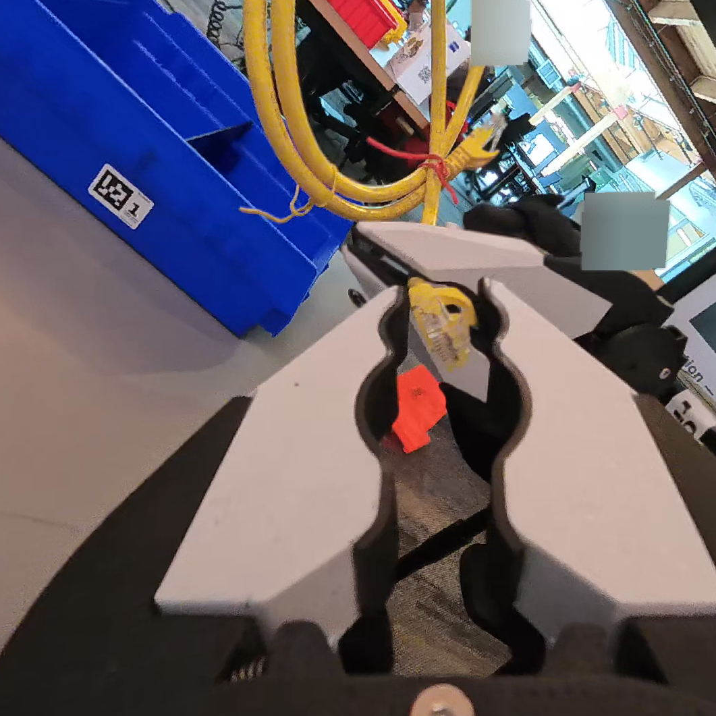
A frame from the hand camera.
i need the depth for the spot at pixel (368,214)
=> Around 18.5 cm
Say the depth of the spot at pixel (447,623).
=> Around 156.3 cm
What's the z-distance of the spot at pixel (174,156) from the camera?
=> Around 40.1 cm
